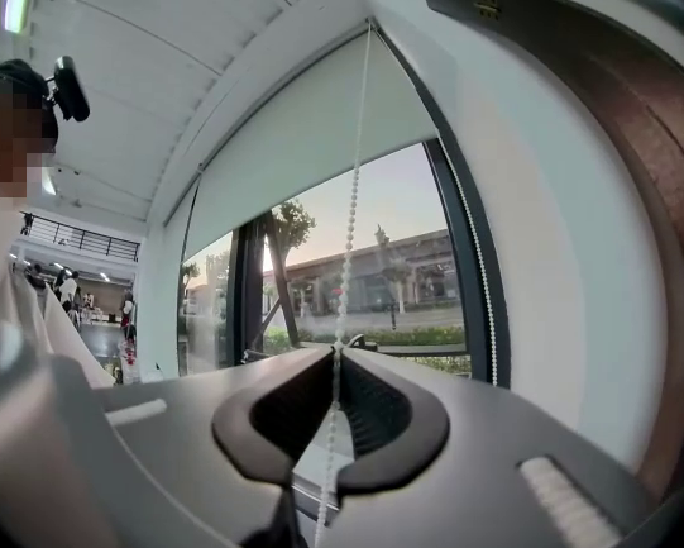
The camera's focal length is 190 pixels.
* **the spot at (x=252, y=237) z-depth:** 795 mm
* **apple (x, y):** no apple visible
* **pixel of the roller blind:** (x=309, y=141)
